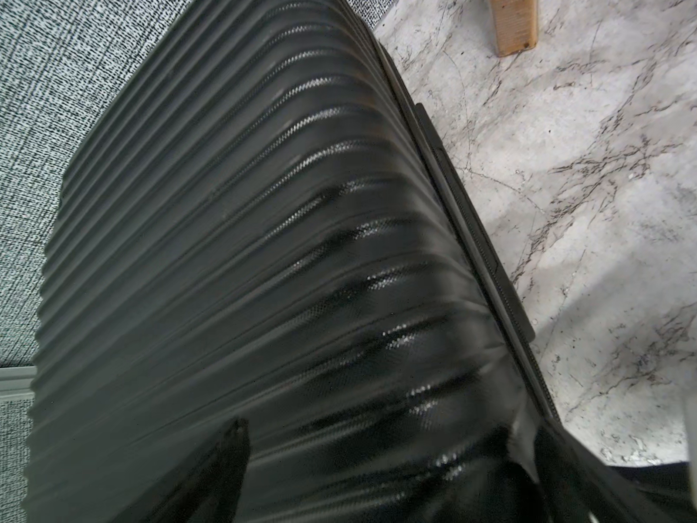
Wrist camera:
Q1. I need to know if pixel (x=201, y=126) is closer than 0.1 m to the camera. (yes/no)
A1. No

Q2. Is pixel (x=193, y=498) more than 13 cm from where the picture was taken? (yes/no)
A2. No

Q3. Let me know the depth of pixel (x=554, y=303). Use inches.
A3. It's 9.3 in away.

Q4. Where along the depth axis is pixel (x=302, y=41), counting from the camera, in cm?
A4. I'd say 14.2 cm.

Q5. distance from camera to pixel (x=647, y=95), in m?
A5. Depth: 0.221 m.

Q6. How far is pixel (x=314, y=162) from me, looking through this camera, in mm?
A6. Close to 123 mm.

